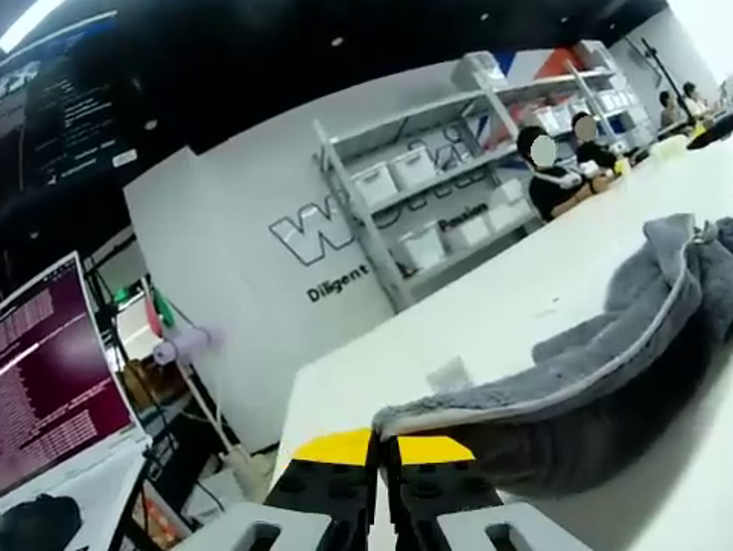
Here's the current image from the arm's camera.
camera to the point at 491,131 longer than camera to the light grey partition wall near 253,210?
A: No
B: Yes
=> B
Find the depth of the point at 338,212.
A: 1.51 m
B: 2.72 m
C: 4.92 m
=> B
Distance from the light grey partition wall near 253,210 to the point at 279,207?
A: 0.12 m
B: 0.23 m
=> B
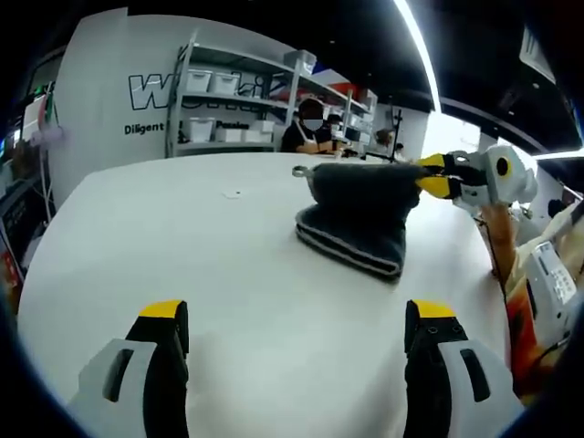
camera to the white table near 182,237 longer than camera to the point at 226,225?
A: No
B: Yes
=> A
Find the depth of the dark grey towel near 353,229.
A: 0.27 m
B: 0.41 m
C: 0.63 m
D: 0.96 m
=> A
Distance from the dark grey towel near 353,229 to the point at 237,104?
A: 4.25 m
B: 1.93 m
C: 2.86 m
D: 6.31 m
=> C
